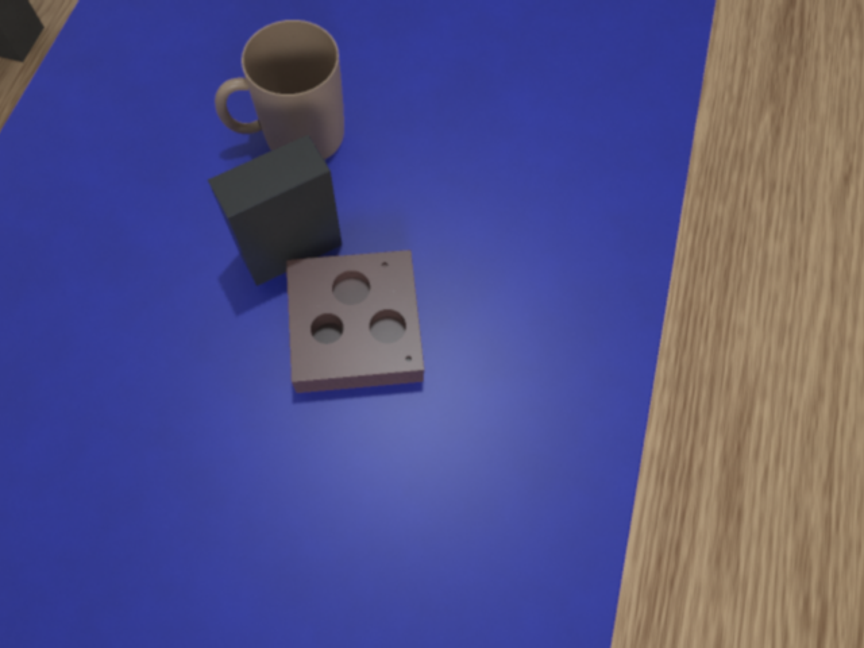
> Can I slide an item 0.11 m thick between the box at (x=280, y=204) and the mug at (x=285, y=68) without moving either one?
no
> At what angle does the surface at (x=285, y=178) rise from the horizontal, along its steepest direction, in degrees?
0 deg
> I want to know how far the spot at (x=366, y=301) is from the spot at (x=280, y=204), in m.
0.11 m
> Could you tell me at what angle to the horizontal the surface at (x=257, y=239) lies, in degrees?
90 deg
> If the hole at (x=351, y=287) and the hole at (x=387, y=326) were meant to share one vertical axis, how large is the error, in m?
0.05 m
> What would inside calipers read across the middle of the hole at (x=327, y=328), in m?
0.03 m
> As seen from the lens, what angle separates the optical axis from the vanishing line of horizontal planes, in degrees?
67 deg
